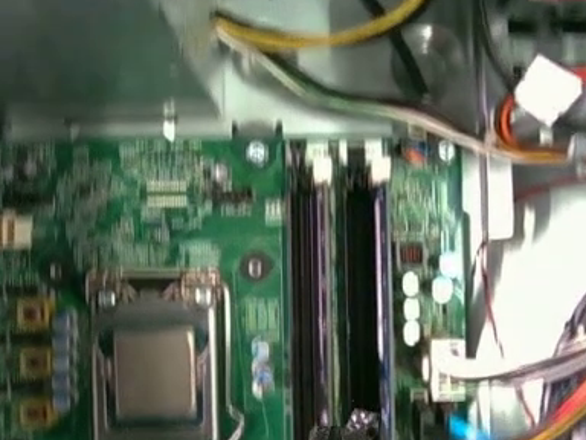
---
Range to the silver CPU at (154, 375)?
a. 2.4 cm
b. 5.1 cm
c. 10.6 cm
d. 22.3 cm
d
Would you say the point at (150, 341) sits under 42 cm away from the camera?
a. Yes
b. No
a
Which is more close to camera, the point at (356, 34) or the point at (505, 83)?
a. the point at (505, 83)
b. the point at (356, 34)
b
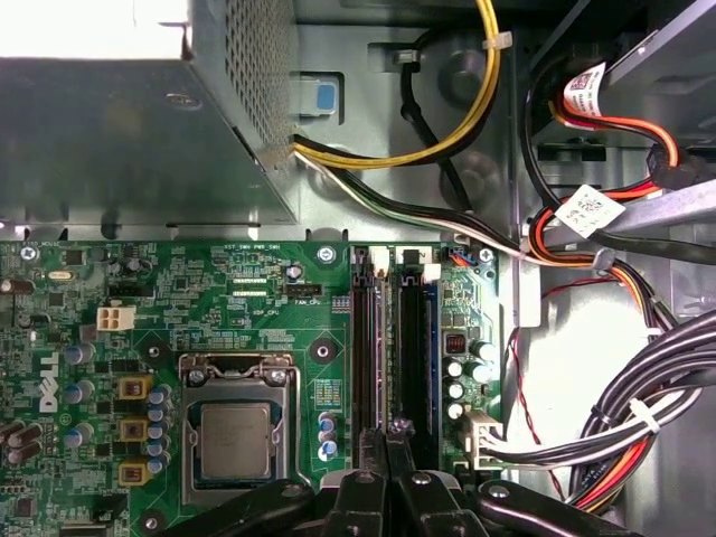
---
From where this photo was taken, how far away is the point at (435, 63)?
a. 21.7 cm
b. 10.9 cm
a
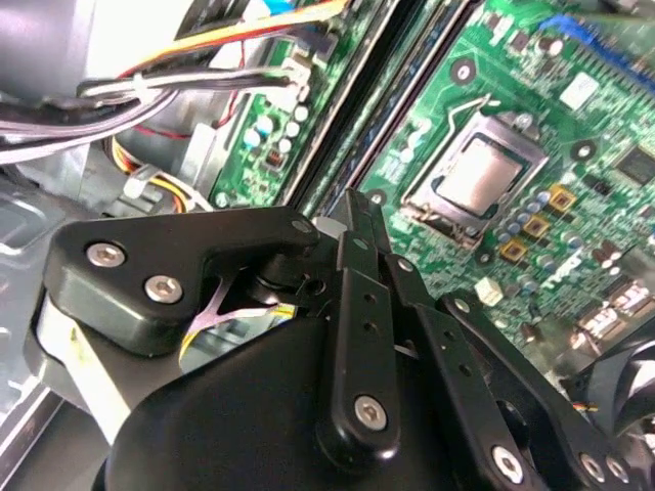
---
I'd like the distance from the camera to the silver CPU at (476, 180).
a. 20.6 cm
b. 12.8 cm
a
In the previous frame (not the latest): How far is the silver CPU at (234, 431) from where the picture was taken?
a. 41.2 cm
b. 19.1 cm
b
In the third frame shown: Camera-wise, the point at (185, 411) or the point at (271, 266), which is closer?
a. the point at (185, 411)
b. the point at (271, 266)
a
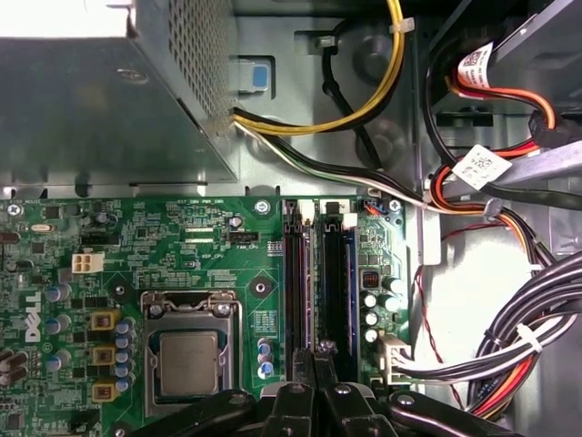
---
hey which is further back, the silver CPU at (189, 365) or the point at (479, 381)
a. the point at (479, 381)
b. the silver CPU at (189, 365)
b
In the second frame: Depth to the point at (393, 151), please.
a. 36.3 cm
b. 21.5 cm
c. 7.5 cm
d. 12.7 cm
b
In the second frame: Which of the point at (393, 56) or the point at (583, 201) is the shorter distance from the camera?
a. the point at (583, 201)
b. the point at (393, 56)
a
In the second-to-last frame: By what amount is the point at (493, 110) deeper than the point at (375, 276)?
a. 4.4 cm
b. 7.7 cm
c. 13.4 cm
b
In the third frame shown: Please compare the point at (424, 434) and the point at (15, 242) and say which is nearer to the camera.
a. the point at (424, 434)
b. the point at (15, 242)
a
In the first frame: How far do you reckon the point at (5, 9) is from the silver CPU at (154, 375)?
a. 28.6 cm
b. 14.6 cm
b
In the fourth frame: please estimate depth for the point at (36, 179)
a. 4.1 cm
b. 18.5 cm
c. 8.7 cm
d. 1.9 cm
b
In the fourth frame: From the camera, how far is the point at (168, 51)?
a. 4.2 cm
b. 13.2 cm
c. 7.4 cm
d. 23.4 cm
c
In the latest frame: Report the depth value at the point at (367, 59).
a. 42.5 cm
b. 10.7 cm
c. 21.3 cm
c
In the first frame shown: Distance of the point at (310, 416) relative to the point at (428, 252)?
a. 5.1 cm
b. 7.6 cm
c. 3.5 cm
b
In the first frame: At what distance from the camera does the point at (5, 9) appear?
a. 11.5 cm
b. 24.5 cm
a
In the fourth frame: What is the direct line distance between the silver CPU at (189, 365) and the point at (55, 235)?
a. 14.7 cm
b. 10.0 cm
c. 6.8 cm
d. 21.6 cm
b
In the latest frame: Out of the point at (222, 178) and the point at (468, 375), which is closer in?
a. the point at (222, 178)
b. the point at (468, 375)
b
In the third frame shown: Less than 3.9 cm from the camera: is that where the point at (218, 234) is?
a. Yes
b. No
b
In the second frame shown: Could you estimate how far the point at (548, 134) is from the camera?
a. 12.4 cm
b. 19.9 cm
b
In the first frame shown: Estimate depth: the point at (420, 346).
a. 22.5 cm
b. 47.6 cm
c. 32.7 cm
a
